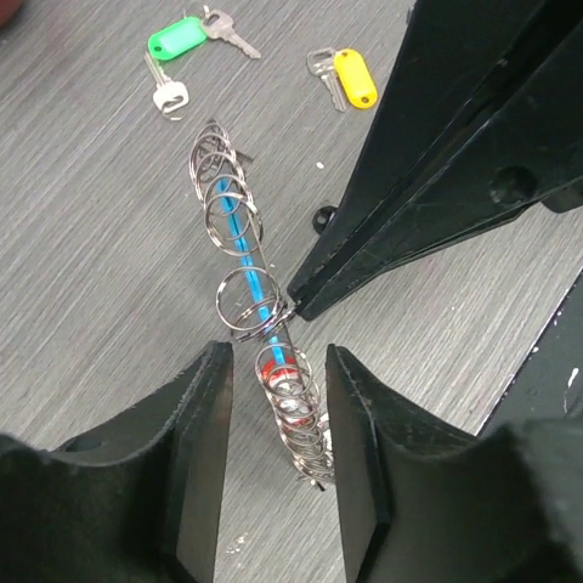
To place a cup beside the plain key at 216,24 on the side away from the yellow-tagged key at 351,67, should it go left or right of the plain key at 216,24 in the image?
left
Someone directly in front of the camera, looking back at it, wants to face the green-tagged key at 173,41. Should they turn right or left?
right
If the image were wrongly displayed as its mirror image, which way would one look from the yellow-tagged key at 351,67 to find the green-tagged key at 173,41, left or right?
right
